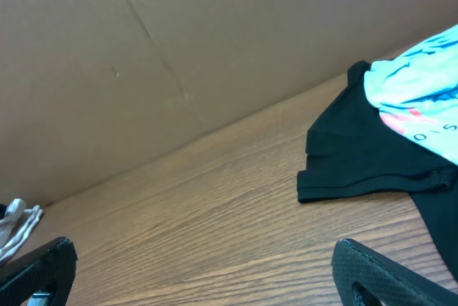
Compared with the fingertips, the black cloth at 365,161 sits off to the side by 7.4 in to the right.
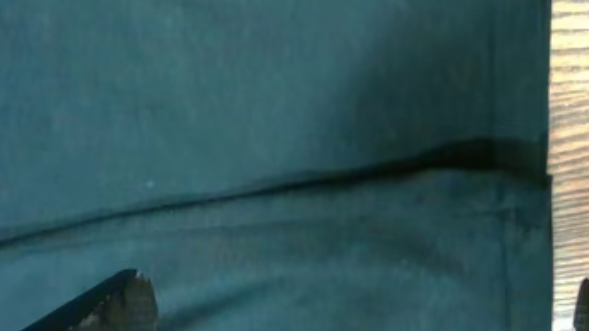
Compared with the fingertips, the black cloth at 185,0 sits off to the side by 2.8 in to the left.
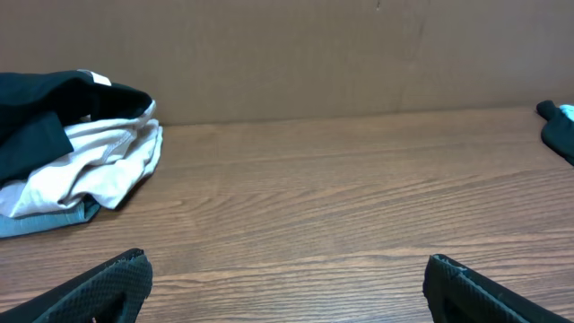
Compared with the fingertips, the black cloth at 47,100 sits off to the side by 10.7 in to the left.
